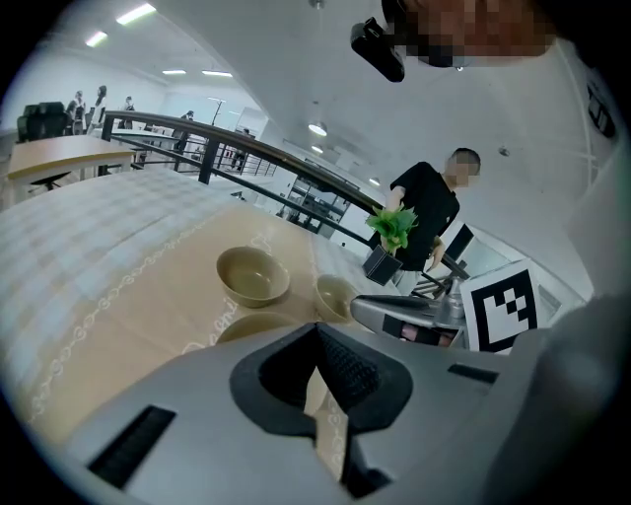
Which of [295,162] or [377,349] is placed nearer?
[377,349]

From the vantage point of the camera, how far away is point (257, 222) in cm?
47.5

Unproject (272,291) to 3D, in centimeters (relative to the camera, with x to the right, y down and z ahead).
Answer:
(-7.0, 7.2, 23.9)

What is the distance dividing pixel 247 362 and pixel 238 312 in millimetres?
169

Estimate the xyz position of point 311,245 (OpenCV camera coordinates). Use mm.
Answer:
(-13, -13, 540)

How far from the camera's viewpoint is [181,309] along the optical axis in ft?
0.49

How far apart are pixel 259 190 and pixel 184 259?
2.219 feet

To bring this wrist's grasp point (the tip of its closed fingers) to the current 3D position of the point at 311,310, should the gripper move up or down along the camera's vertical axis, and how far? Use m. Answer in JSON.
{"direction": "down", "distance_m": 0.067}

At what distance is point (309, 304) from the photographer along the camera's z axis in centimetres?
28.8

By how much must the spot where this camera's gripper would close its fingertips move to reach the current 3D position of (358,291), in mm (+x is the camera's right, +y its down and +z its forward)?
(125, 77, 323)

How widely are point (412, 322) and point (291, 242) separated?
0.41m

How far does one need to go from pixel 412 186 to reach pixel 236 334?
0.89 metres

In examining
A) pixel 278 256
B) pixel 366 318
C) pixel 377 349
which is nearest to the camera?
pixel 377 349

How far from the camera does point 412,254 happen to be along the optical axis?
0.69 metres

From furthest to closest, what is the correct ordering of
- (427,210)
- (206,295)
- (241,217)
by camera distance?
(427,210), (241,217), (206,295)

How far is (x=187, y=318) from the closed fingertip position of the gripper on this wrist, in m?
0.18

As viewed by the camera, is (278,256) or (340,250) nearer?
(278,256)

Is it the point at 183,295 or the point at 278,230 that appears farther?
the point at 278,230

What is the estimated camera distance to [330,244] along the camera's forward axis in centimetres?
66.3

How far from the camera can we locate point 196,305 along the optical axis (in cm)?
16.7

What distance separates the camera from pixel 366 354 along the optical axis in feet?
0.20

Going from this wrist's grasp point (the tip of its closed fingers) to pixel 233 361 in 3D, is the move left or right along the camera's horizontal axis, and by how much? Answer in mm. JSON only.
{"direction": "left", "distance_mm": 46}

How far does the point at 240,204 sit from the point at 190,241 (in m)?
0.31

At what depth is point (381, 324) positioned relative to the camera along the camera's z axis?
0.454ft

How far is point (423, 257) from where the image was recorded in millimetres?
693

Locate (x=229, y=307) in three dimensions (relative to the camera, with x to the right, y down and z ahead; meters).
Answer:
(-0.126, 0.087, 0.194)

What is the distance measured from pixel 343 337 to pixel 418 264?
81.9cm
